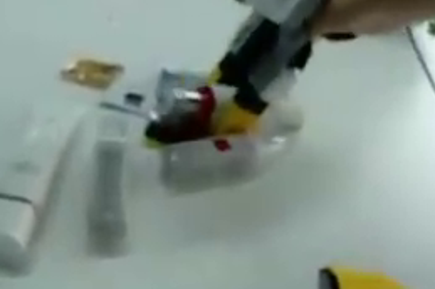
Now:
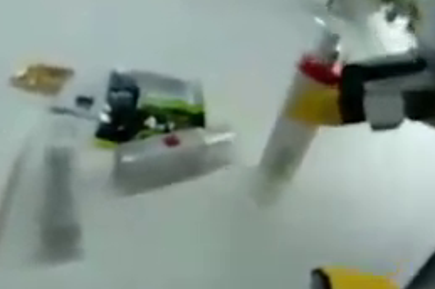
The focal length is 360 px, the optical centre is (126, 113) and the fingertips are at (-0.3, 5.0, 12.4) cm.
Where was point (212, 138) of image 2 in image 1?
[262, 142]
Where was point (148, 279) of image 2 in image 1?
[192, 280]
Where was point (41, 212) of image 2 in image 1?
[88, 206]
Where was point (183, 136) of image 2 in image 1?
[234, 139]
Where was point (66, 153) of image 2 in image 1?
[115, 149]
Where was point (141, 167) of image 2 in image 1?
[191, 167]
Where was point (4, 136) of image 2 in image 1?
[52, 129]
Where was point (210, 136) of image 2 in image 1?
[261, 141]
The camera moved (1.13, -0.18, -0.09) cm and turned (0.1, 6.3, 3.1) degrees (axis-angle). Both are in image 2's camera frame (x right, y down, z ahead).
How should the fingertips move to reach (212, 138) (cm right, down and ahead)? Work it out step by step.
Match in image 1: (262, 142)
Lens distortion: small
Without the rotation = (262, 142) rotated by (-0.1, -6.3, -3.1) degrees = (220, 136)
Parallax in x = 220 - 212 = 8 px, too small to triangulate
Depth ≈ 33.8 cm
Right of the camera = (x - centre x) × depth / focal length = (212 - 126) × 33.8 / 360 = 8.1 cm
Down from the camera = (y - centre y) × depth / focal length = (138 - 113) × 33.8 / 360 = 2.3 cm
From the fingertips = (right, down, depth) - fingertips = (8.1, 2.3, 33.8) - (-0.3, 5.0, 12.4) = (8.4, -2.7, 21.4) cm
Between the fingers? no
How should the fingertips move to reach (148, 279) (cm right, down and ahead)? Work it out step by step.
Match in image 1: (192, 280)
Lens distortion: too large to triangulate
Depth ≈ 24.0 cm
Right of the camera ≈ 1.6 cm
Down from the camera ≈ 12.0 cm
From the fingertips = (right, down, depth) - fingertips = (1.6, 12.0, 24.0) - (-0.3, 5.0, 12.4) = (1.9, 7.0, 11.6) cm
Between the fingers? no
